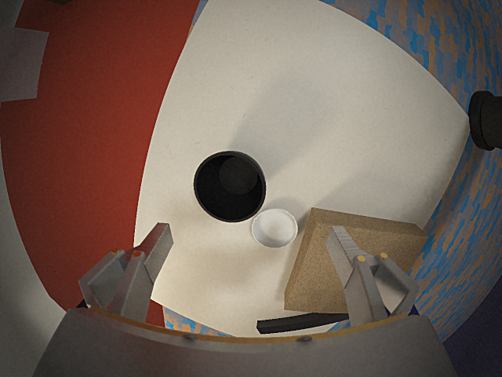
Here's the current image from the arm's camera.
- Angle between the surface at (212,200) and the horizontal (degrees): 80 deg
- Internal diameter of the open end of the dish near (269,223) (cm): 5 cm
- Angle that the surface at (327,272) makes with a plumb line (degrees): 90 deg
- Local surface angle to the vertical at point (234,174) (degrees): 90 deg
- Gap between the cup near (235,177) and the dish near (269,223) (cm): 2 cm
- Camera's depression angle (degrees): 70 deg
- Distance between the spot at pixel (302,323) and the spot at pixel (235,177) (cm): 26 cm
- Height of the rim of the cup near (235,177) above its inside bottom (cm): 4 cm
